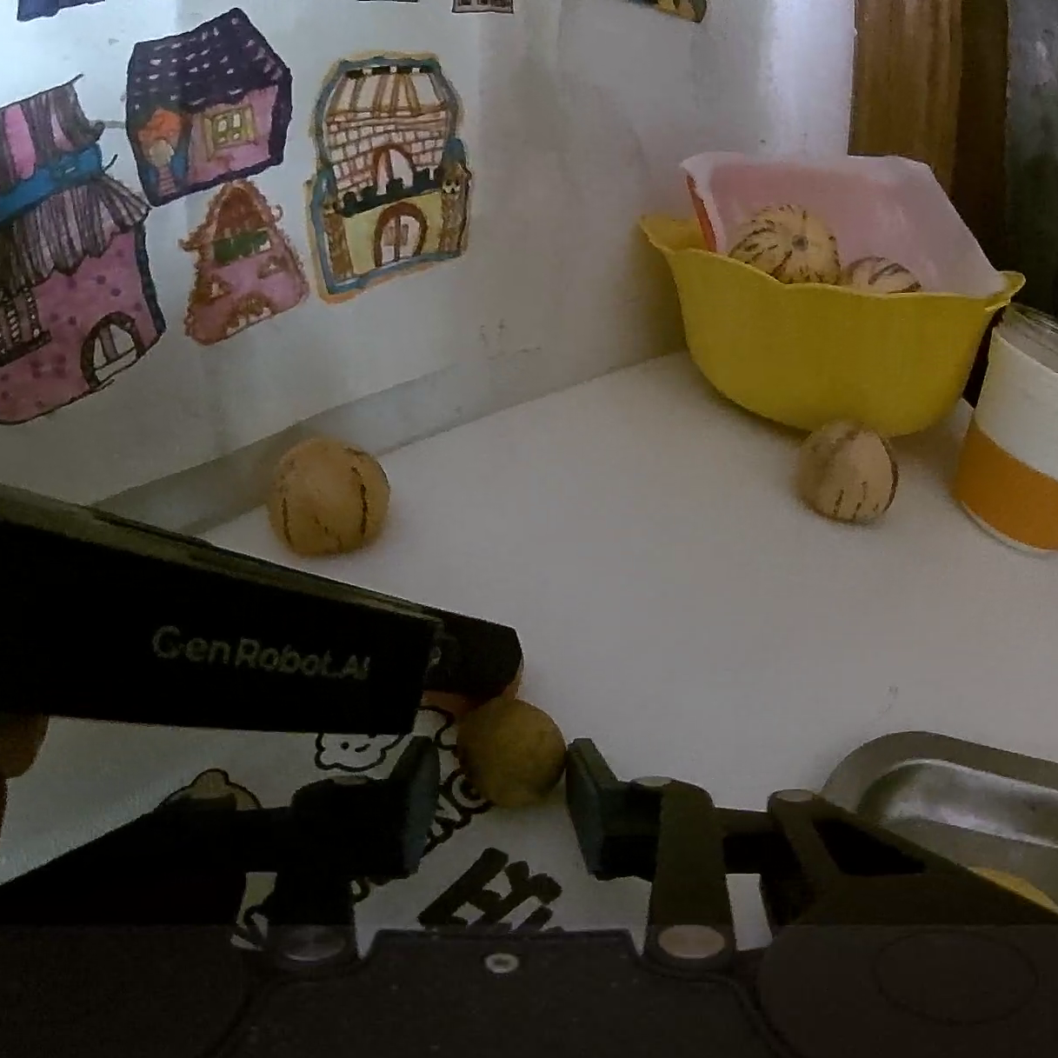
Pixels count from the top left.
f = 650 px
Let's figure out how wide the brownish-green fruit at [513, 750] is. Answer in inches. 1.0
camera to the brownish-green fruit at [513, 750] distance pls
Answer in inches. 6.0
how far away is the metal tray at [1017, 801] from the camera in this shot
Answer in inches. 5.5
